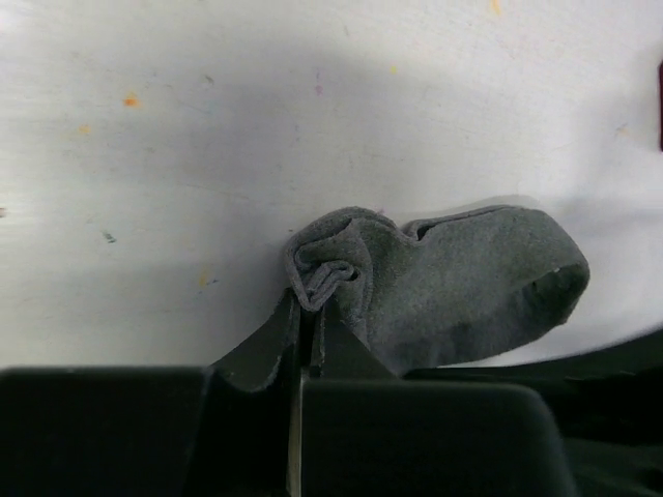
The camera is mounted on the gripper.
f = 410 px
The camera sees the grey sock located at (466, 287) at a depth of 7 inches.
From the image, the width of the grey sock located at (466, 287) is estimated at 3 inches.
